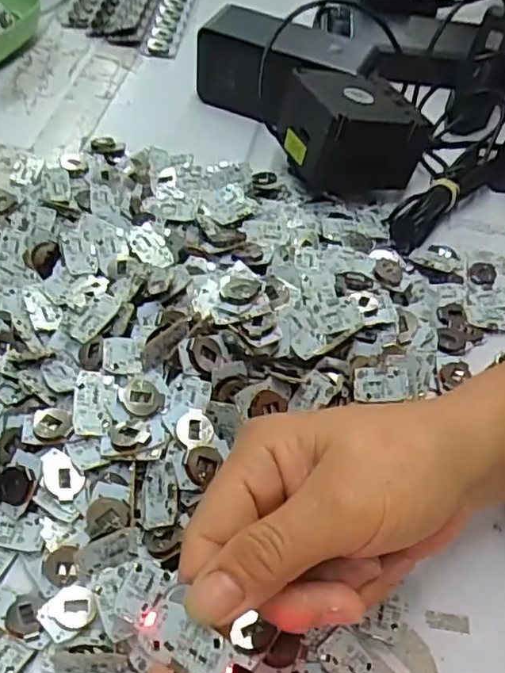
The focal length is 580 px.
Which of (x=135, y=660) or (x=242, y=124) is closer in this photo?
(x=135, y=660)

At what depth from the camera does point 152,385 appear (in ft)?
0.900

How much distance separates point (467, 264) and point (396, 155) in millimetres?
84

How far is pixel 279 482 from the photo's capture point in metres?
0.193

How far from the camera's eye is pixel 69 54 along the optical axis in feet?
1.838

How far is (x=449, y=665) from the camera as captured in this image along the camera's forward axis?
23.5cm

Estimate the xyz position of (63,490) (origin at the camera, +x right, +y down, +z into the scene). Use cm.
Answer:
(-8.5, 7.0, 25.0)

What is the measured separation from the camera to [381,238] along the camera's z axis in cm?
40.7

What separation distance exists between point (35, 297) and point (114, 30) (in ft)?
1.129

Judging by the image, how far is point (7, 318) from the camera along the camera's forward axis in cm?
32.6

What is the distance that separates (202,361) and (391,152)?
211 millimetres

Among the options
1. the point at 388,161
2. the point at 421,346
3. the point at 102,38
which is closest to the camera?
the point at 421,346

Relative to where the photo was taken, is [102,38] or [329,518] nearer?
[329,518]

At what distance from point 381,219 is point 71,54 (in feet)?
1.065

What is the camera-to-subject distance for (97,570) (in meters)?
0.231

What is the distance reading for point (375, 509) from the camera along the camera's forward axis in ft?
0.586

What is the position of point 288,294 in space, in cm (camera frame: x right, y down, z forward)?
(1.9, -1.8, 31.7)

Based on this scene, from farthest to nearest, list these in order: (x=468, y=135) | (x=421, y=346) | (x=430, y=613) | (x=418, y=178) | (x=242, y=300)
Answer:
(x=468, y=135), (x=418, y=178), (x=421, y=346), (x=242, y=300), (x=430, y=613)

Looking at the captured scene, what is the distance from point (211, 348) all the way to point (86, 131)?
27.2 cm

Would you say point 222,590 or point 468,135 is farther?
point 468,135

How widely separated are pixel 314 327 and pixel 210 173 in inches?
6.78

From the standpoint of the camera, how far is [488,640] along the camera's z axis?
0.244 m

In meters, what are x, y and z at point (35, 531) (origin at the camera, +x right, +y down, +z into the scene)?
(-0.098, 0.089, 0.248)
